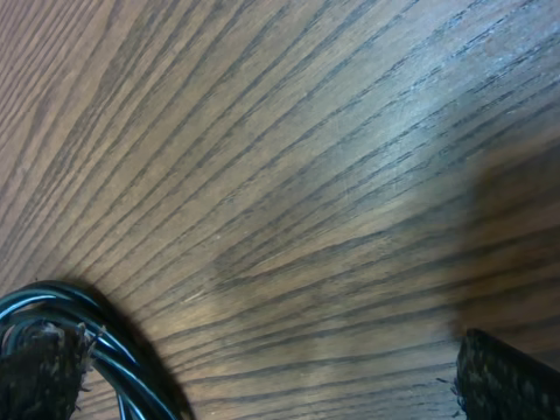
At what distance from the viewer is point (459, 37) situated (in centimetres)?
9.4

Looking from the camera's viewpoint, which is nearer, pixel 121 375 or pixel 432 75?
pixel 432 75

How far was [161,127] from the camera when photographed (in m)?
0.147

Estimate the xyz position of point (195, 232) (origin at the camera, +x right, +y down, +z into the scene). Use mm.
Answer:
(-33, 9, 148)

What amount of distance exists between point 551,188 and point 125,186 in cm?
15.1

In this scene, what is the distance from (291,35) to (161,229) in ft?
0.298

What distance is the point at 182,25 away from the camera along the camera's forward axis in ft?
0.439

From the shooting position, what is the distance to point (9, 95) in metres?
0.195

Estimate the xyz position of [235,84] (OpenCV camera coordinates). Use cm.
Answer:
(-1.5, -4.2, 12.7)

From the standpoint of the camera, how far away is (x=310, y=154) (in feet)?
0.389

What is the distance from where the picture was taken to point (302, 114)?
11.8 centimetres

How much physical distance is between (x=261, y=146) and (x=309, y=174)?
2.0cm

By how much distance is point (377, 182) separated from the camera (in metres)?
0.110

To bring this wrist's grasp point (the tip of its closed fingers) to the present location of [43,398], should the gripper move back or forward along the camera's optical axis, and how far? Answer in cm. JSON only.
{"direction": "back", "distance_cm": 1.7}

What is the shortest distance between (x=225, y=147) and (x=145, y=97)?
0.142ft

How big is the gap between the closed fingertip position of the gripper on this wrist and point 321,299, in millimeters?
35

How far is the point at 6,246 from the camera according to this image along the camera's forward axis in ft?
0.735

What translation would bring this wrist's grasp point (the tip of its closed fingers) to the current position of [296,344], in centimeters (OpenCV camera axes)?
(0.7, 1.3, 3.9)

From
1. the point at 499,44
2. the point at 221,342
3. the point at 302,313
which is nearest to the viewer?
the point at 499,44

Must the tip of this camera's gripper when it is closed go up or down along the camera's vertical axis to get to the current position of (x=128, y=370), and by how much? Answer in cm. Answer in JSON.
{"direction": "down", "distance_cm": 3.4}

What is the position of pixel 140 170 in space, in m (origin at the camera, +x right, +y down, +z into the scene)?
(-0.058, -0.016, 0.157)

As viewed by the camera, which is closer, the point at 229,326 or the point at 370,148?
the point at 370,148

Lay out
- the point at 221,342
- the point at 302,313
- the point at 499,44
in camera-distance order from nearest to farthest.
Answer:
the point at 499,44, the point at 302,313, the point at 221,342

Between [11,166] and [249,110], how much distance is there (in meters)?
0.160

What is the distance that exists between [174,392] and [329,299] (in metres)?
0.095

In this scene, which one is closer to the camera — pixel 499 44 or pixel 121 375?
pixel 499 44

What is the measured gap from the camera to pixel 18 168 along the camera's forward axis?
20.3cm
